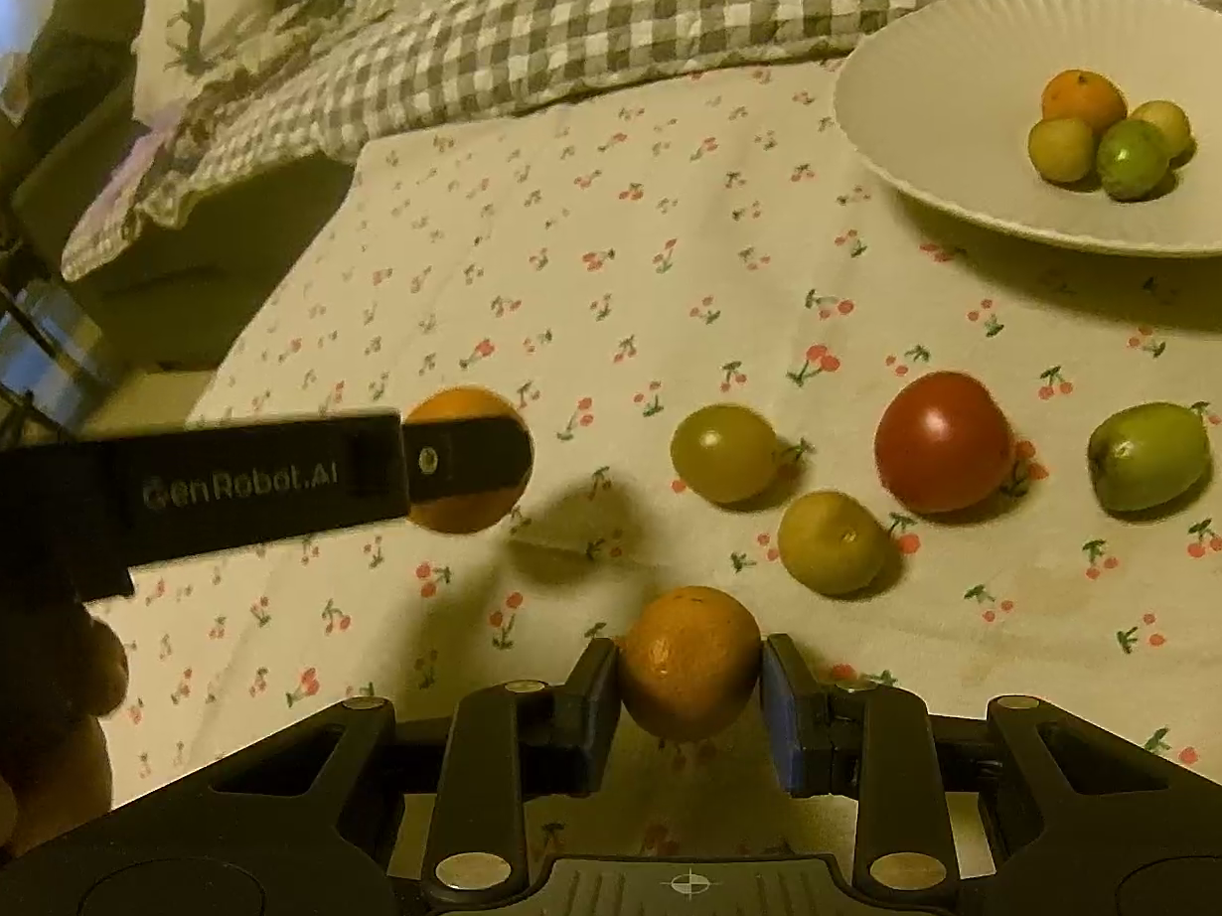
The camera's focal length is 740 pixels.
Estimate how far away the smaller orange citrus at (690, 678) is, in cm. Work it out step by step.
Physical size ≈ 2.9 cm
Edges: (687, 586), (693, 740)
Size in the image = √((693 - 687)² + (740 - 586)²) = 154 px
Distance = focal length · physical size / size in the image = 740 · 2.9 / 154 = 13.9 cm
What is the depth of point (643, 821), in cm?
17.5
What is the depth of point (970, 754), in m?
0.084
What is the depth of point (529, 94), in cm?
42.9
